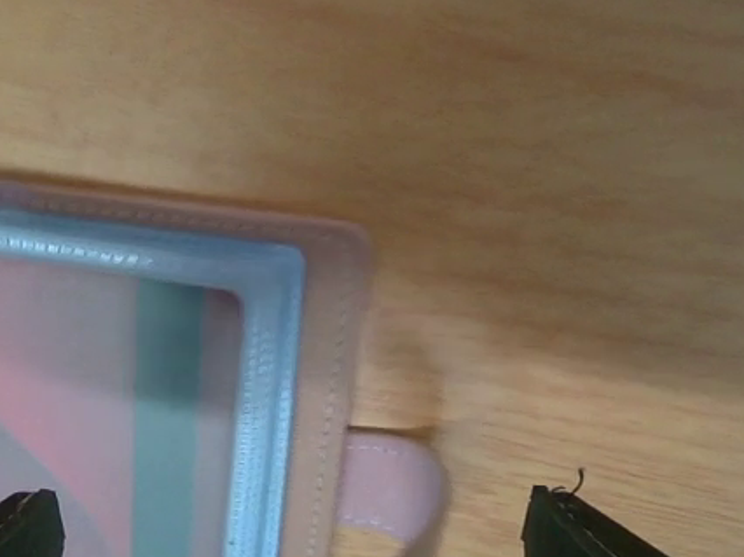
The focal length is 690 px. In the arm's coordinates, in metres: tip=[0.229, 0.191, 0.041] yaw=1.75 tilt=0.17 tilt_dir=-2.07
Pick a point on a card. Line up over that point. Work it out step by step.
Card: pixel (65, 447)
Going straight down, the gripper lands at: (316, 412)
Error right in the picture: about -0.045 m
Error up in the picture: about -0.005 m
Picture right, in the arm's axes = (cos(yaw), sin(yaw)) = (cos(1.75), sin(1.75)) = (-0.178, 0.984)
Picture up, in the arm's axes = (-sin(yaw), cos(yaw)) = (-0.984, -0.178)
Move = error right * picture right + error up * picture up = -0.045 * (-0.178, 0.984) + (-0.005) * (-0.984, -0.178) = (0.013, -0.043) m
Target = tip + move = (0.229, 0.191) + (0.013, -0.043) = (0.242, 0.148) m
Length of the move = sqrt(0.013^2 + (-0.043)^2) = 0.045 m
Lined up before the move (within 0.02 m)? 0.045 >= 0.02, so no
